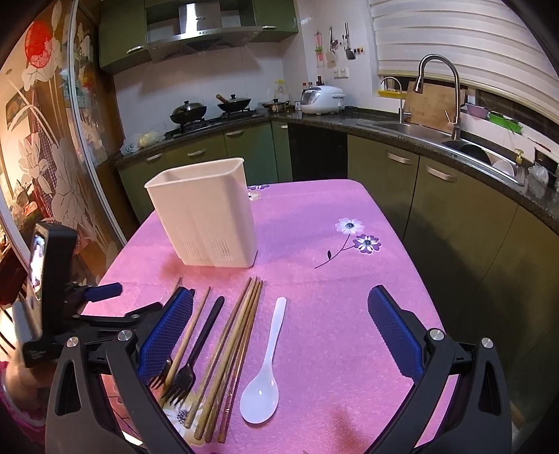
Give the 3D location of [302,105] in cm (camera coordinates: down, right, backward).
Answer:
(-87.6, 17.0, -132.7)

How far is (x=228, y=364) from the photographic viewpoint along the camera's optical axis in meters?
0.201

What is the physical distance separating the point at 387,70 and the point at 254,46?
1.396m

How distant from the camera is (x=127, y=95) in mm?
1336

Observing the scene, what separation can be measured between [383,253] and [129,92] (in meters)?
2.279

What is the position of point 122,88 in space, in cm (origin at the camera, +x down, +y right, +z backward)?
(-133.1, -145.1, -127.2)

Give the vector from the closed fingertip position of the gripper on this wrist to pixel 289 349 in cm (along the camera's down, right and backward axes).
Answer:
(9.7, 1.2, -8.7)

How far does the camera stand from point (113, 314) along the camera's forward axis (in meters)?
0.262

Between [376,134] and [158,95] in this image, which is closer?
[376,134]

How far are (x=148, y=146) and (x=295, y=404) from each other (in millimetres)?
1811

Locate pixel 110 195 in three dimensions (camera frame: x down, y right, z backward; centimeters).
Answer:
(-24.1, -114.4, -113.2)

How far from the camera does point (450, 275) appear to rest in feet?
2.010

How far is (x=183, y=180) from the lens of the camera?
244 millimetres

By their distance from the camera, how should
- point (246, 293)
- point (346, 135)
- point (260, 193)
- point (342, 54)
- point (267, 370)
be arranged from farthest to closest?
point (342, 54), point (346, 135), point (260, 193), point (246, 293), point (267, 370)

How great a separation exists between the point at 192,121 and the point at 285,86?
1098 mm

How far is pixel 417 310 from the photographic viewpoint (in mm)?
223

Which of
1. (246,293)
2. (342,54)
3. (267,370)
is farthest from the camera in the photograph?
(342,54)

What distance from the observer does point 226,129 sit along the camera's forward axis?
147.8cm

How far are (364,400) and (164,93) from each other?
2.285 m

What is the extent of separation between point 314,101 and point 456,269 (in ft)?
4.163

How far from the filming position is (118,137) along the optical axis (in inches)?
55.16

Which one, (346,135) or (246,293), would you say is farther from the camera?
(346,135)

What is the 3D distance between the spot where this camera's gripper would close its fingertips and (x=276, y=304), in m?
0.150

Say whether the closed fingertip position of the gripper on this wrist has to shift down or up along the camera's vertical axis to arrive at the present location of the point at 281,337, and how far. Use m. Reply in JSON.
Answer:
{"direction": "down", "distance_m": 0.088}

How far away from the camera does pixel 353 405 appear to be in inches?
5.90

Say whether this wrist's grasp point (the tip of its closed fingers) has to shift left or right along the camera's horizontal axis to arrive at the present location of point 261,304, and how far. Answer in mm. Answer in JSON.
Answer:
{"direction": "left", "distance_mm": 22}

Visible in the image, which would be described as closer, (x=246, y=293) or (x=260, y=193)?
(x=246, y=293)
